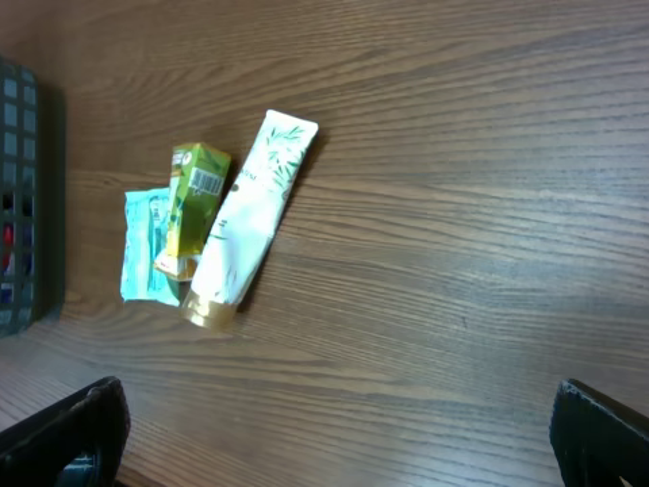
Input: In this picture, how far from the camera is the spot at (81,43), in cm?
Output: roughly 61 centimetres
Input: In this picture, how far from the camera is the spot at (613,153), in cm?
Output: roughly 30 centimetres
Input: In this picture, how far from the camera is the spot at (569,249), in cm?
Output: roughly 31 centimetres
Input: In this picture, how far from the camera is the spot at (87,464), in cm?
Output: roughly 8 centimetres
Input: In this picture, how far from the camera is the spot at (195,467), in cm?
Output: roughly 47 centimetres
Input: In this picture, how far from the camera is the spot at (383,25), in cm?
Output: roughly 39 centimetres
